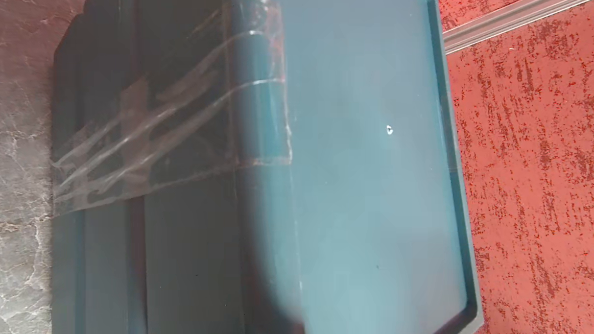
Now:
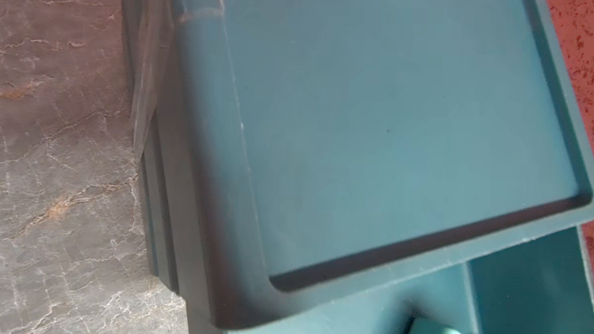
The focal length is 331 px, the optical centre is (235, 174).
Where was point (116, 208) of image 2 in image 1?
[12, 254]
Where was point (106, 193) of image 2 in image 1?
[0, 234]
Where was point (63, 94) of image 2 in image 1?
out of view
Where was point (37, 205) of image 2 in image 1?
out of view
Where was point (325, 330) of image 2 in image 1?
out of view
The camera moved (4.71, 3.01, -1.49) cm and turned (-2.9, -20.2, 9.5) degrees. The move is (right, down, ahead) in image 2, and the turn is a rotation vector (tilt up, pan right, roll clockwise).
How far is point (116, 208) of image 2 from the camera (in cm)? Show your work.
Match in image 1: (12, 254)
Lens distortion: small
Corrected for the turn = (12, 254) rotated by (2.9, 20.2, -9.5) degrees = (167, 248)
Shift in x = 167 - 116 = 51 px
Pixels from centre = 167 - 235 = -68 px
Depth = (focal length * move right - pixels from centre * move ahead) / shift = (331 * 4.71 - (-68) * (-1.49)) / 51 = (1559.01 - 101.32) / 51 = 1457.69 / 51 = 28.6 cm
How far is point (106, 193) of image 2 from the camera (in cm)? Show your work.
Match in image 1: (0, 234)
Lens distortion: small
Corrected for the turn = (0, 234) rotated by (2.9, 20.2, -9.5) degrees = (155, 232)
Shift in x = 155 - 106 = 49 px
Pixels from centre = 155 - 235 = -80 px
Depth = (focal length * move right - pixels from centre * move ahead) / shift = (331 * 4.71 - (-80) * (-1.49)) / 49 = (1559.01 - 119.2) / 49 = 1439.81 / 49 = 29.4 cm
